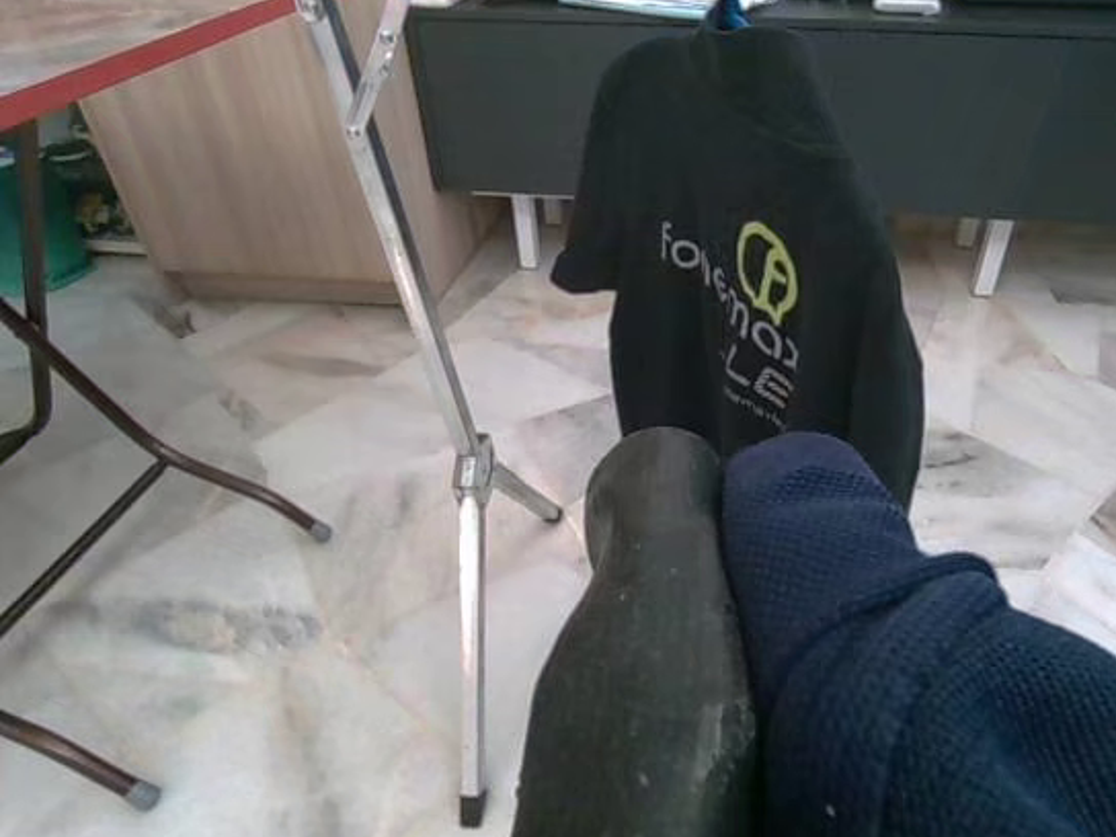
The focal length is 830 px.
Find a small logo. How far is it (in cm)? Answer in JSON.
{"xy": [772, 294], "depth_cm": 52.4}
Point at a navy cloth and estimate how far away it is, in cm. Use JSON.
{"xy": [973, 770], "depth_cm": 7.8}
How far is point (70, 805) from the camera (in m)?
0.863
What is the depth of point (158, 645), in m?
1.016
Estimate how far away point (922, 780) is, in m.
0.080
